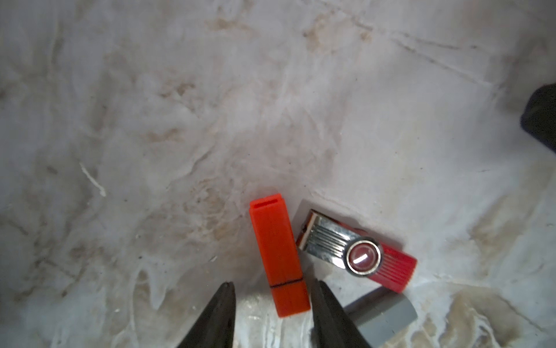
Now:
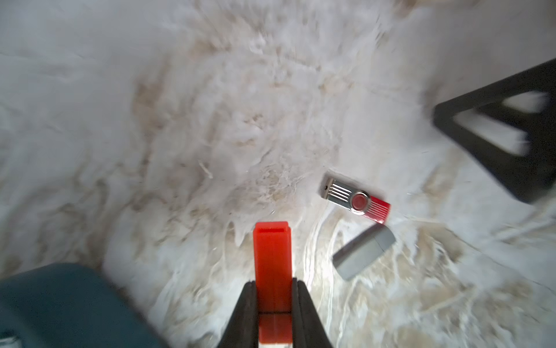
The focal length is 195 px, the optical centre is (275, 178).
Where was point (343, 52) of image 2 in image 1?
out of view
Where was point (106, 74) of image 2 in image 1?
out of view
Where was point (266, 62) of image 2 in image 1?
out of view
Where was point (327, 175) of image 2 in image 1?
[308, 203]
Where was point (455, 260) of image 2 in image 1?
[505, 344]
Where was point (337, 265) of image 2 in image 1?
[317, 344]
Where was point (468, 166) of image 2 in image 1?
[554, 198]
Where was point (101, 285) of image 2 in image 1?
out of view
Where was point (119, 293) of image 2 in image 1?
out of view
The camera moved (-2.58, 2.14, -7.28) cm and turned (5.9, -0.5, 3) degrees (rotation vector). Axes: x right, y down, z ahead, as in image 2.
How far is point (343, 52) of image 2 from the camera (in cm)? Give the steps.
Same point in image 1: out of view, so can't triangulate
Depth ≈ 16.1 cm
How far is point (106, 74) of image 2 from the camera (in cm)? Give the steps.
Same point in image 1: out of view, so can't triangulate
Depth ≈ 16.0 cm
